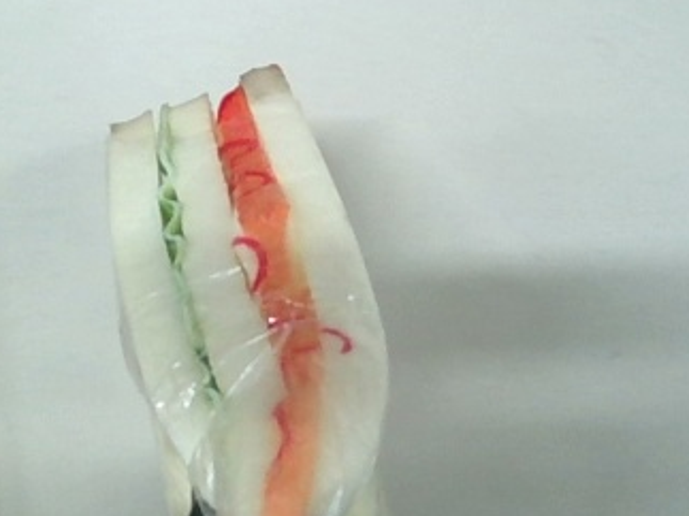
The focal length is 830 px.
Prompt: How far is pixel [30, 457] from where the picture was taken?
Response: 29.6 cm

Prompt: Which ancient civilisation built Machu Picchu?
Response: Machu Picchu was built by the Inca civilisation.

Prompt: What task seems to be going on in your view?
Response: A wrapped sandwich seems to be getting picked up or held over a pale surface.

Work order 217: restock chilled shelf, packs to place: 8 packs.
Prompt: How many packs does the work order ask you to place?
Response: The work order asks for 8 packs.

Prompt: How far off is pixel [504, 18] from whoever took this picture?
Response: 27.0 cm

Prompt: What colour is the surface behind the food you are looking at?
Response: Pale grey

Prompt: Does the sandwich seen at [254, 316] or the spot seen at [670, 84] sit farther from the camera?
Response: the spot seen at [670, 84]

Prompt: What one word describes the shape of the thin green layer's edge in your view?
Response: Wavy

